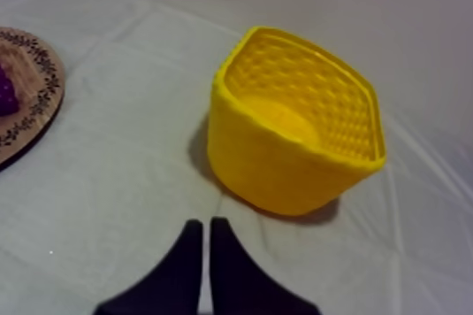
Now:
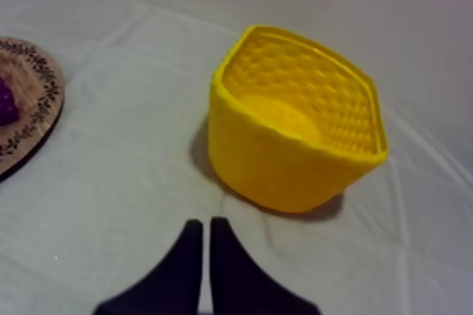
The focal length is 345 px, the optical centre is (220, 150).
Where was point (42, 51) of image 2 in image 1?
[44, 44]
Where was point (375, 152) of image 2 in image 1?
[373, 158]
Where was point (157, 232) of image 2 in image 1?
[153, 229]
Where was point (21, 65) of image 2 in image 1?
[22, 57]
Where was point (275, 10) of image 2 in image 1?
[278, 12]
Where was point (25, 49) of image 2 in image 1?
[26, 41]
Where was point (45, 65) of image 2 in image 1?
[46, 57]
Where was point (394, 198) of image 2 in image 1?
[390, 205]
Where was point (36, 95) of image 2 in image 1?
[37, 87]
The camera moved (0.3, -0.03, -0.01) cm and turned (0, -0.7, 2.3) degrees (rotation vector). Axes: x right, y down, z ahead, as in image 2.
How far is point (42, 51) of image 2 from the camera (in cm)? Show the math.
Same point in image 1: (44, 44)
Lens distortion: too large to triangulate
Depth by eye ≈ 41.4 cm
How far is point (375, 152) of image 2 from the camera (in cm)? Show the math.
Same point in image 1: (373, 158)
Lens distortion: too large to triangulate
Depth by eye ≈ 31.3 cm
